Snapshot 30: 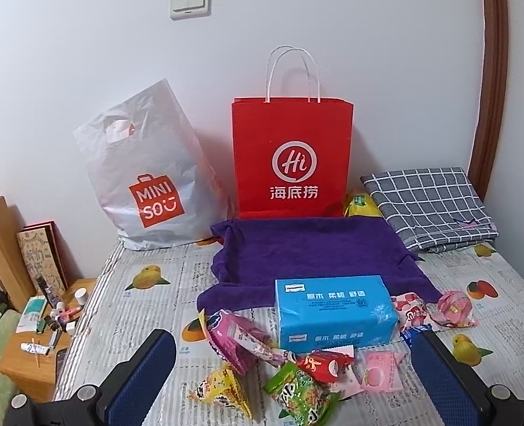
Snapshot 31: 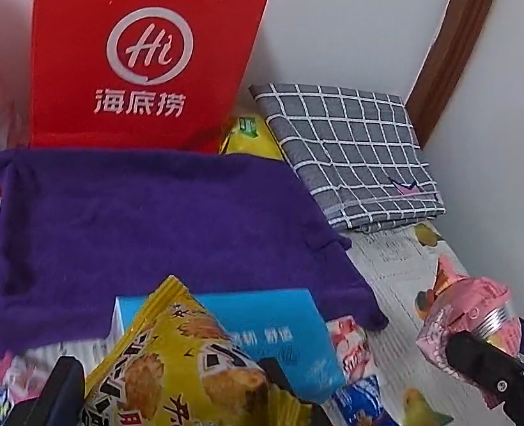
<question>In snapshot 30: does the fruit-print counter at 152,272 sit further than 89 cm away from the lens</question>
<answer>no</answer>
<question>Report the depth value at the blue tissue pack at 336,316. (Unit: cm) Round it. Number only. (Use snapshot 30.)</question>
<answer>32</answer>
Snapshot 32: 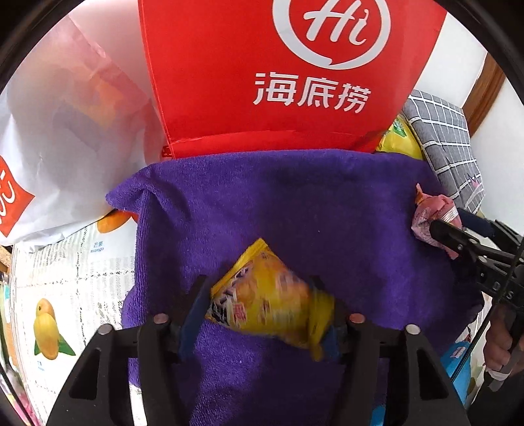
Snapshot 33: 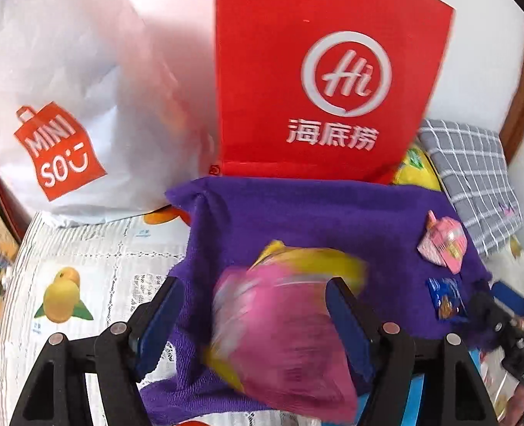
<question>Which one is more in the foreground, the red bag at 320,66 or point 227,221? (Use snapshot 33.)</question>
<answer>red bag at 320,66</answer>
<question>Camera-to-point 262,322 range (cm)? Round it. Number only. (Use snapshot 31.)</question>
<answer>27</answer>
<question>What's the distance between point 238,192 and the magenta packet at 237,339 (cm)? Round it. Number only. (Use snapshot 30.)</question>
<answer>33</answer>
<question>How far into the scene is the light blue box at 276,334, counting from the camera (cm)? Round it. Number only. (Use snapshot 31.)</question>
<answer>26</answer>
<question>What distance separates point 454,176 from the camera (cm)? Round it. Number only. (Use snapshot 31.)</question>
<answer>73</answer>
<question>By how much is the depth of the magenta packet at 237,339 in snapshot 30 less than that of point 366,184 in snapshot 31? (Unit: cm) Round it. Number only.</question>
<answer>28</answer>
